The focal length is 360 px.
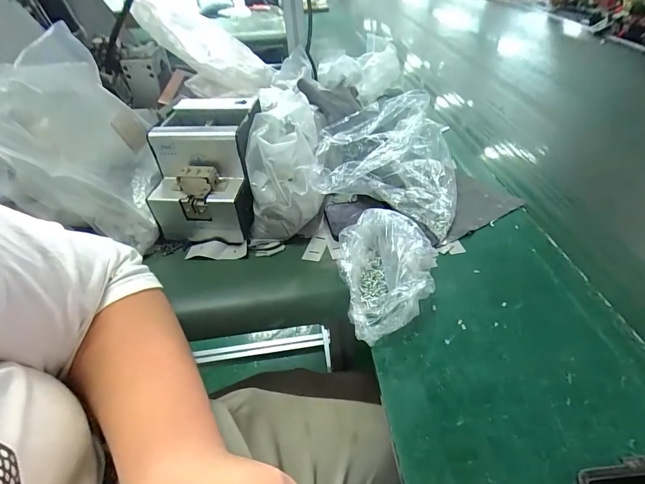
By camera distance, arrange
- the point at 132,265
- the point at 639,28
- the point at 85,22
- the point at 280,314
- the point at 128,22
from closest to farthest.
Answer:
the point at 132,265
the point at 280,314
the point at 85,22
the point at 128,22
the point at 639,28

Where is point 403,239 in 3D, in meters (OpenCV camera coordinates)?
(0.100, -0.003, 0.441)

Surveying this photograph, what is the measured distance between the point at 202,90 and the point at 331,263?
15.09 inches

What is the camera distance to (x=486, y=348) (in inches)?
15.08

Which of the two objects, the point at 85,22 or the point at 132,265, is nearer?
the point at 132,265

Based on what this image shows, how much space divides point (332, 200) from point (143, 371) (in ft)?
1.237

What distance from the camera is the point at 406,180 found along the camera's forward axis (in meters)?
0.561

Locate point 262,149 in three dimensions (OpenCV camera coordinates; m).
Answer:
(-0.077, -0.119, 0.458)

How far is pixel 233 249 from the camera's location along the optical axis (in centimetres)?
50.6

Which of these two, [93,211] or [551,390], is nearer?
[551,390]

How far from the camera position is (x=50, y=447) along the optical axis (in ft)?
0.702

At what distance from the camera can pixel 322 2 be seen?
2064mm

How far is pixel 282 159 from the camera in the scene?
47.2 centimetres

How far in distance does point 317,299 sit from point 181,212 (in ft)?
0.741

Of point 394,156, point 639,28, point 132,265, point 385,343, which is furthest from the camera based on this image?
point 639,28

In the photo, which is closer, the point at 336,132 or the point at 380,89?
the point at 336,132

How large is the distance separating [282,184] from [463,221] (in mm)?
273

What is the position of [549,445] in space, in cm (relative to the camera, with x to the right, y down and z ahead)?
(19.9, 17.9, 31.3)

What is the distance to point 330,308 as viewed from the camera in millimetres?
434

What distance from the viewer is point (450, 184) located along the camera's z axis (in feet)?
1.888

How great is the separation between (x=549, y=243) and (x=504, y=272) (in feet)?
0.372

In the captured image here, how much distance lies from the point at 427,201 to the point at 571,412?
30.5 centimetres

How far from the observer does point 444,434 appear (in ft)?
1.057
